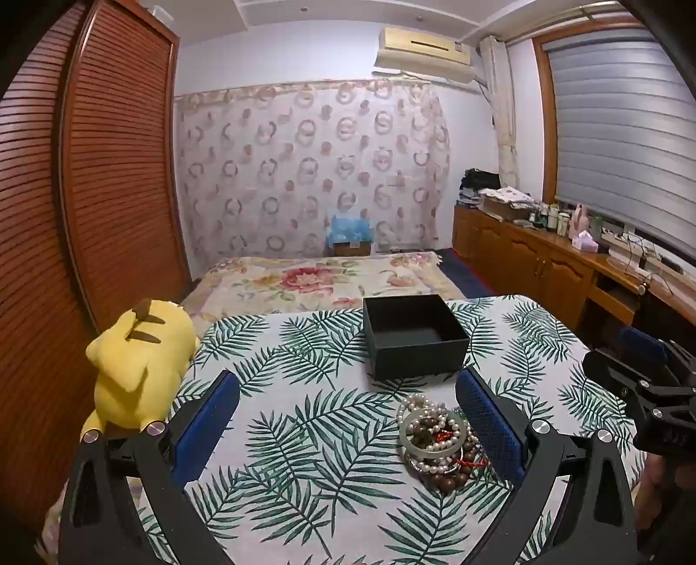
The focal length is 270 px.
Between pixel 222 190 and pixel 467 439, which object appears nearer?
pixel 467 439

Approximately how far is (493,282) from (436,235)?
0.729m

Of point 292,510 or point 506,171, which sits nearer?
point 292,510

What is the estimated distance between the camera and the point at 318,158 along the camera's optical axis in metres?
1.943

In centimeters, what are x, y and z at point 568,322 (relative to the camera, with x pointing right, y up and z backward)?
(120.8, -14.4, -109.7)

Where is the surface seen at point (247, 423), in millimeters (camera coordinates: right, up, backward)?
(-117, -149, -273)

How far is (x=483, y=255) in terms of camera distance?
6.210ft

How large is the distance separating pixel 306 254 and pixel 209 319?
1457mm

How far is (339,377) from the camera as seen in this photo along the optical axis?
34.4 cm

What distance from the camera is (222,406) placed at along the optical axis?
0.294 feet

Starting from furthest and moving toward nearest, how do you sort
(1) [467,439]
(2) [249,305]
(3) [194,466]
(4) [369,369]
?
(2) [249,305] > (4) [369,369] > (1) [467,439] > (3) [194,466]

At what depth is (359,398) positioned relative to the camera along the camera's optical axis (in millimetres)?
312

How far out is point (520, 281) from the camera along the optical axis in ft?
4.882

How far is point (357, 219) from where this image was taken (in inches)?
86.04

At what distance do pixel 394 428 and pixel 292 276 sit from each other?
1.164 meters

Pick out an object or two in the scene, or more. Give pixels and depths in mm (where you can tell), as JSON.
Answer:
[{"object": "wooden wardrobe", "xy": [65, 217]}, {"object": "leaf-print tablecloth", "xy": [305, 435], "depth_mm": 263}, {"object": "floral cover", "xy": [318, 277], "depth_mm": 1333}, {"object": "yellow plush toy", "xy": [139, 370], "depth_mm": 429}, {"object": "wooden sideboard", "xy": [544, 256], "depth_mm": 1261}]

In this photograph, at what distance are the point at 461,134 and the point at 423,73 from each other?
66.4 centimetres

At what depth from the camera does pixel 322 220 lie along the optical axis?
85.56 inches
